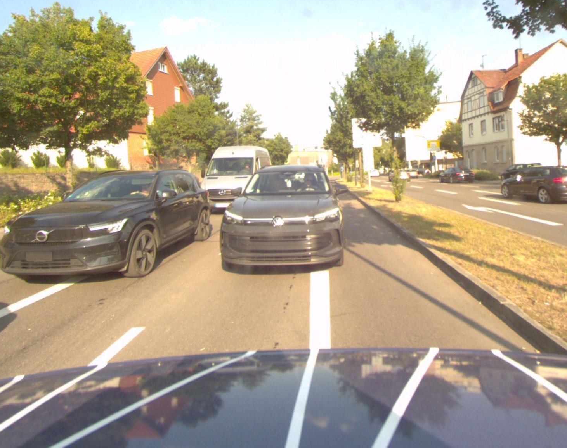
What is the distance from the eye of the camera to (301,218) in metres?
4.95

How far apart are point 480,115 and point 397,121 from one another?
31.1 m

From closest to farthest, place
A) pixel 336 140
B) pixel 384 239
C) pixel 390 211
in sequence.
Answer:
pixel 384 239 → pixel 390 211 → pixel 336 140

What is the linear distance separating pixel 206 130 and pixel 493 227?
798 inches

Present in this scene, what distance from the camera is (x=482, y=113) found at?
35.0m

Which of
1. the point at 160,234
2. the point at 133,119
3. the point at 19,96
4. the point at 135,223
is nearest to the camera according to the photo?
the point at 135,223

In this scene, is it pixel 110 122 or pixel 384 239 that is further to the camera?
pixel 110 122

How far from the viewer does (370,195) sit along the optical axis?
18369mm

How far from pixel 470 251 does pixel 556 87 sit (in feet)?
66.0

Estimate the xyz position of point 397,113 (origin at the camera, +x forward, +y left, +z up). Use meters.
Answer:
(11.06, -3.85, 3.68)

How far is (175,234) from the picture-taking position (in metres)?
6.77

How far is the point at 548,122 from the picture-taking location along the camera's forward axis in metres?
20.8

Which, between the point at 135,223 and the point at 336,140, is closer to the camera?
the point at 135,223

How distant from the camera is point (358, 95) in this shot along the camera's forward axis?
11.2 metres

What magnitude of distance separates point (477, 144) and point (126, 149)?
36210mm

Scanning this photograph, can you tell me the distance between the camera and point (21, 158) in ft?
82.8

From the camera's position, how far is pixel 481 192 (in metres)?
19.0

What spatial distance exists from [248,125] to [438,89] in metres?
40.4

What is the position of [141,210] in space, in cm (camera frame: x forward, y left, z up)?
(591, 222, 26)

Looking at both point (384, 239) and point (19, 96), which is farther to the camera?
point (19, 96)

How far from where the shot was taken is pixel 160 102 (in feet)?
118

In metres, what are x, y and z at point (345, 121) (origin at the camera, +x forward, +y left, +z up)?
(22.68, -4.27, 6.85)

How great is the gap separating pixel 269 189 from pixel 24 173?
22625 mm
